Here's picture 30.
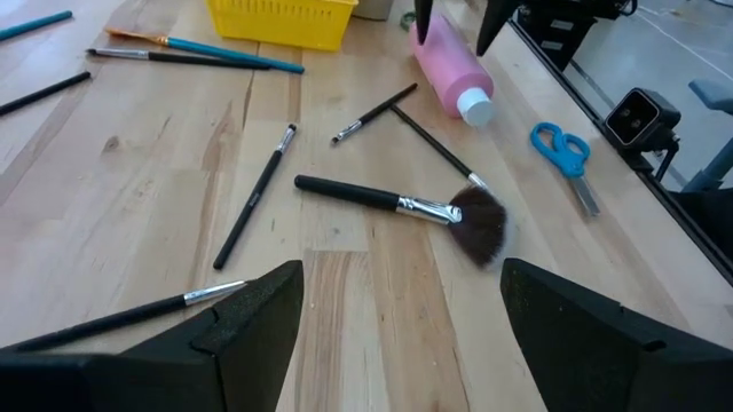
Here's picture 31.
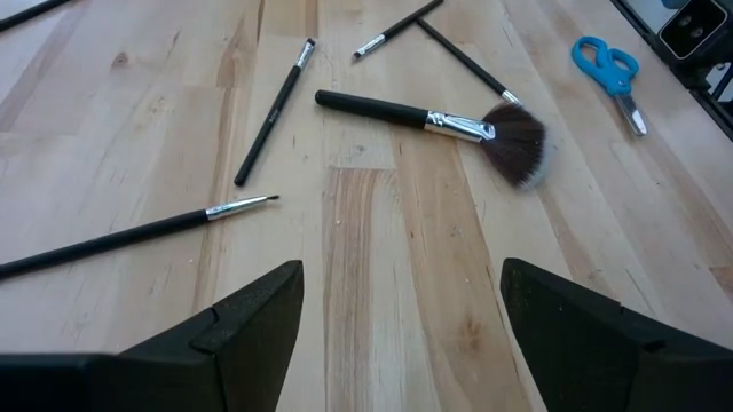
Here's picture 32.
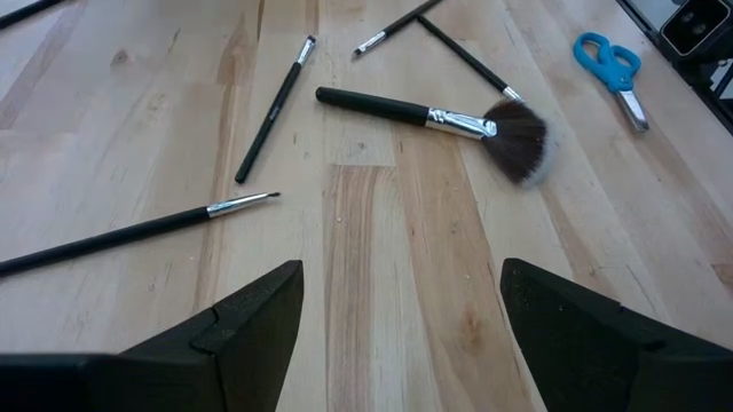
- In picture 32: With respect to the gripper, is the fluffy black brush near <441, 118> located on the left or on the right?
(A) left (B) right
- B
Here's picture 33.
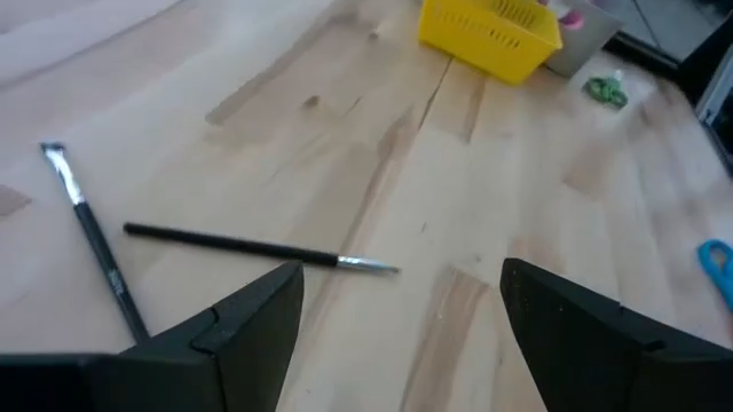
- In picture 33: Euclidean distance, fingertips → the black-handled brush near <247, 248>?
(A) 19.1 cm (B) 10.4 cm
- B
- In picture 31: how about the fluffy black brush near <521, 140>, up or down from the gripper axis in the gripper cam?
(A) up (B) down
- A
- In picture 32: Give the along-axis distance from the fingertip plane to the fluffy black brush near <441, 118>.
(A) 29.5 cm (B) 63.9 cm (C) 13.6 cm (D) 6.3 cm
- C
